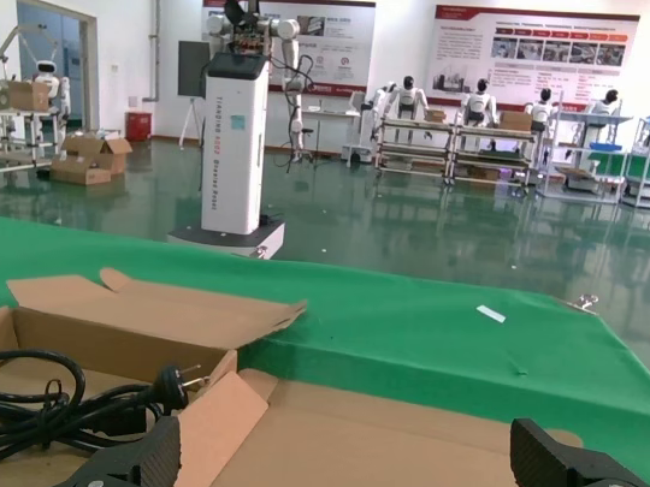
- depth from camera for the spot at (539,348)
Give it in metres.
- 0.593 metres from the camera.
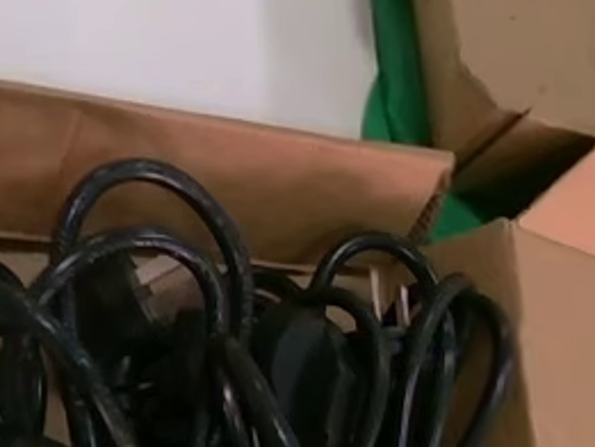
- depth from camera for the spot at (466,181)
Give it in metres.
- 0.359 metres from the camera.
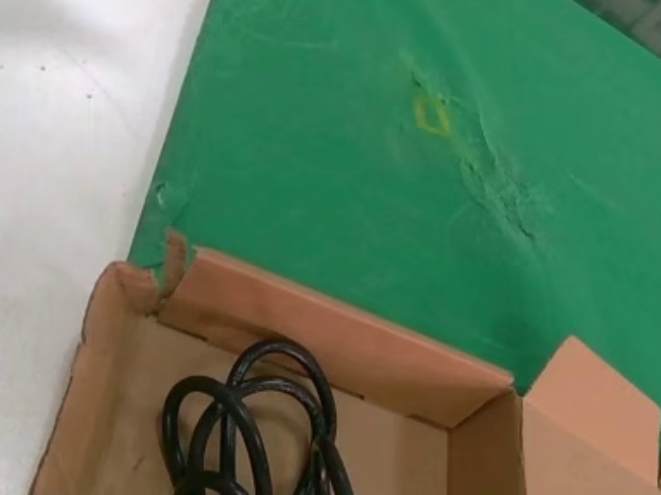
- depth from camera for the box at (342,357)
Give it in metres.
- 0.325 metres from the camera.
